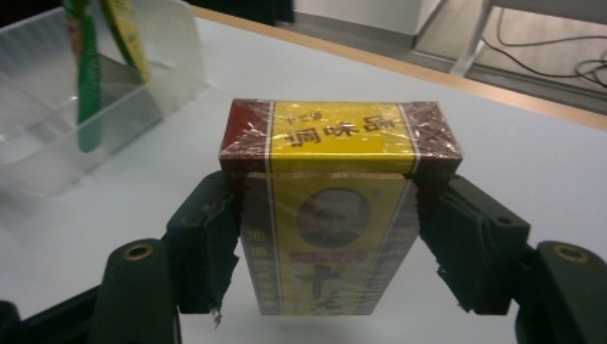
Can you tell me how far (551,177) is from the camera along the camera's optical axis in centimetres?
27.2

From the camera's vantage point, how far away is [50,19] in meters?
0.335

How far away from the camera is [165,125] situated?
342 millimetres

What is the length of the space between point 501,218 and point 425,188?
0.017m

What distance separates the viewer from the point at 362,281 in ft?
0.392

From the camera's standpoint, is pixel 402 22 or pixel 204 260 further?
pixel 402 22

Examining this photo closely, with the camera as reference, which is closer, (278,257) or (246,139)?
(246,139)

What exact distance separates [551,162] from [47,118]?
1.748 ft

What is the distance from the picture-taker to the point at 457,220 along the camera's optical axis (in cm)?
7.6

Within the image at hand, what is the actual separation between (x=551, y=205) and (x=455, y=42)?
5.367 feet

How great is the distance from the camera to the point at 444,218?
8.0cm

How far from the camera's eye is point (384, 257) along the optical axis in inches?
3.87

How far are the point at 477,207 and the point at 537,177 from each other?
26.0cm

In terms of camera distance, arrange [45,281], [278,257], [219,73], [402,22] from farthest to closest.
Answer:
[402,22] > [219,73] > [45,281] > [278,257]

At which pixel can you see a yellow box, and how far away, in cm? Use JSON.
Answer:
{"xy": [337, 215], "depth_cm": 8.1}

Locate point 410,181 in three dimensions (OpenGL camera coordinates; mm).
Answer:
(25, -2, -73)

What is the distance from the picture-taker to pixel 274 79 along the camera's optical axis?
391 millimetres

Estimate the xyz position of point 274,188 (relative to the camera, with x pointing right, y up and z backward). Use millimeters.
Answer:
(-7, -4, -74)
